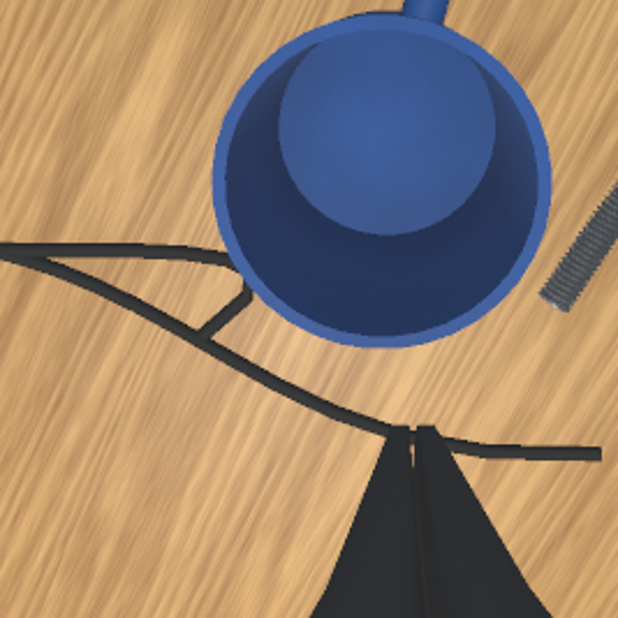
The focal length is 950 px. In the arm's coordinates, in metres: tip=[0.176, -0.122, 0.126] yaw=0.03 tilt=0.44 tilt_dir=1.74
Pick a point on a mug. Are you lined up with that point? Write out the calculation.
Mug: pixel (385, 165)
Where the gripper would land: (403, 185)
Offset right in the image ≈ -0.006 m
Offset up in the image ≈ 0.006 m
Image right, in the arm's axes = (cos(yaw), sin(yaw)) = (cos(0.03), sin(0.03)) = (1.000, 0.030)
Image up, in the arm's axes = (-sin(yaw), cos(yaw)) = (-0.030, 1.000)
Move = offset right × image right + offset up × image up = -0.006 × (1.000, 0.030) + 0.006 × (-0.030, 1.000) = (-0.006, 0.006) m
Target = tip + move = (0.176, -0.122) + (-0.006, 0.006) = (0.170, -0.116) m
Distance to move = √((-0.006)² + 0.006²) = 0.008 m
Lined up (within 0.02 m)? 0.008 < 0.02, so yes
